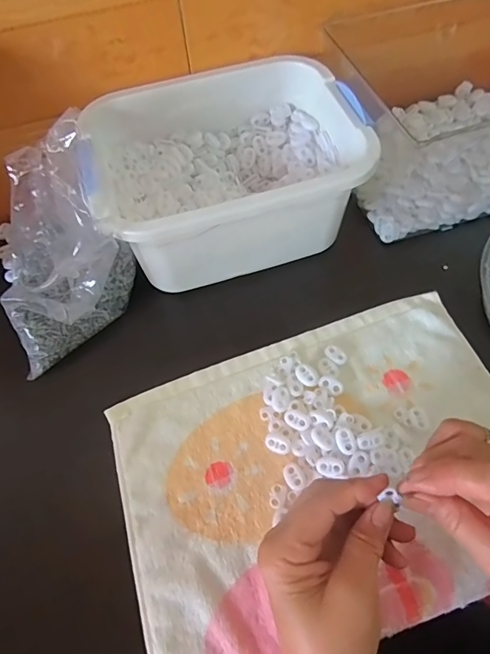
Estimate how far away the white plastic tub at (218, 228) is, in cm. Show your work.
Opposite edges: (90, 204), (375, 133)
True span ≈ 29.6 cm
Span in pixels = √((375 - 90)² + (204 - 133)²) = 294 px
Focal length ≈ 430 px
Depth = focal length · true span / span in pixels = 430 · 29.6 / 294 = 43.3 cm
